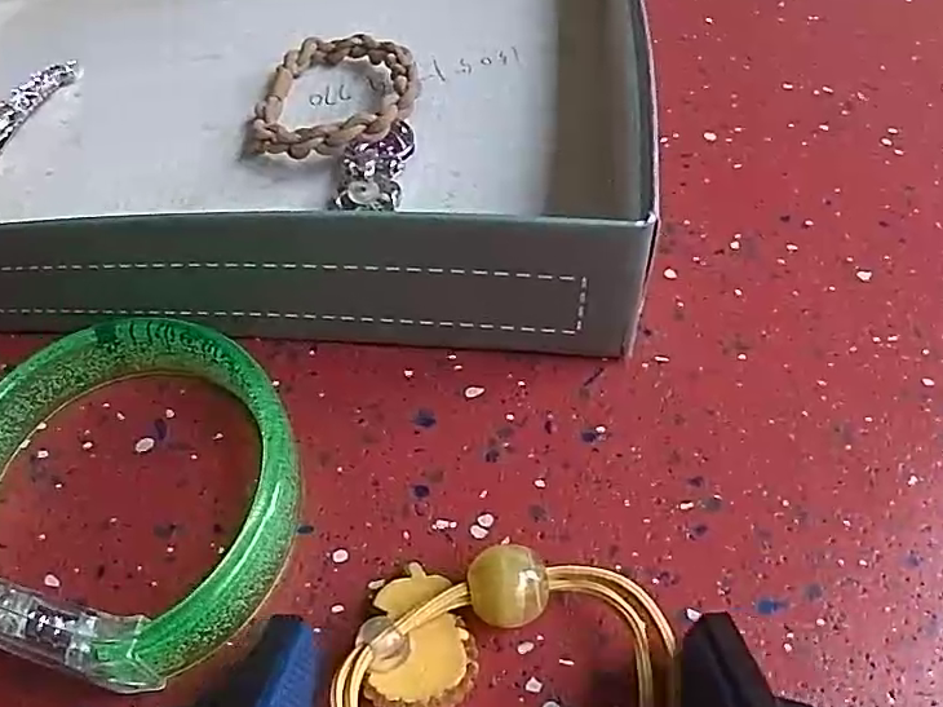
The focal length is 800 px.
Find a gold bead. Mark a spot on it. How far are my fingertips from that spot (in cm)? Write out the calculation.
Where the fingertips would meet: pixel (503, 655), depth ≈ 12.9 cm
Gold bead: pixel (507, 582), depth ≈ 12.2 cm
Ahead = object depth - fingertip depth = 12.2 - 12.9 = -0.7 cm
Right of the fingertips ≈ 0.1 cm
Down from the fingertips ≈ -1.4 cm
Straight-line distance = √(ahead² + right² + down²) = √((-0.7)² + 0.1² + (-1.4)²) = 1.6 cm
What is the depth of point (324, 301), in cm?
15.1
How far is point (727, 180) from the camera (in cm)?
19.3
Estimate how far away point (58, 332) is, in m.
0.165
